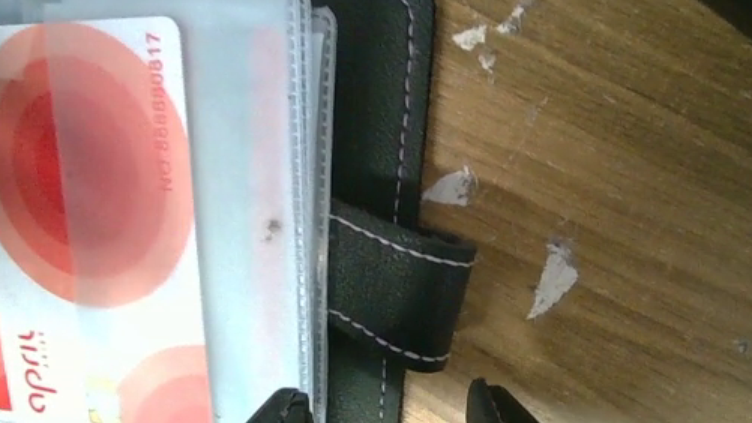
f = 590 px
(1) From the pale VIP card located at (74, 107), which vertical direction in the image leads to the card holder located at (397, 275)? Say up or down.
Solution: down
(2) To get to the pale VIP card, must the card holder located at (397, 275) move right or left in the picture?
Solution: left
